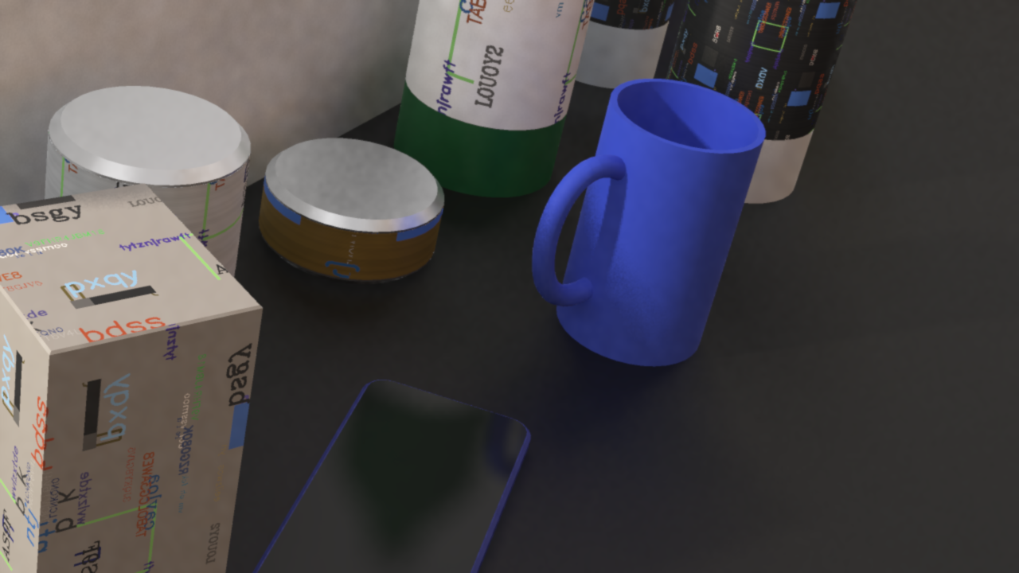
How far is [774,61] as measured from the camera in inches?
33.09

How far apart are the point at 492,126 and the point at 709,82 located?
129 millimetres

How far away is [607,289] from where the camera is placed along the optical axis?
71.1cm

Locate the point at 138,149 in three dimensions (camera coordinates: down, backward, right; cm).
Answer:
(-5.0, -57.7, -13.5)

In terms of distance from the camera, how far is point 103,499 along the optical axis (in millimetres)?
484

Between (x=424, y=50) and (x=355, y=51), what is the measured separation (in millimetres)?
44

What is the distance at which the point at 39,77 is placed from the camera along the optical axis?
2.018 ft

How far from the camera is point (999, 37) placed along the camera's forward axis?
121.0cm

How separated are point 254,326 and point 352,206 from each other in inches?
9.67

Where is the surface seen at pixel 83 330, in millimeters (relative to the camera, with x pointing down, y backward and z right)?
(13, -453, -121)

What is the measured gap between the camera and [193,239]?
19.90 inches

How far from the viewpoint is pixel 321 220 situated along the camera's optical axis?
2.347 ft

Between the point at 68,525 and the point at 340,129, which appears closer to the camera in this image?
the point at 68,525

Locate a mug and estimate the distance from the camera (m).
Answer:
(650, 220), 0.687 m

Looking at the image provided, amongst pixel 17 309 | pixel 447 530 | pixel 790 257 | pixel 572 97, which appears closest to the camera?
pixel 17 309

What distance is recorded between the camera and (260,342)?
0.681 meters

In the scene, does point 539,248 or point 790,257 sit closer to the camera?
point 539,248

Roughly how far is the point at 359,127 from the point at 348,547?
35.0cm
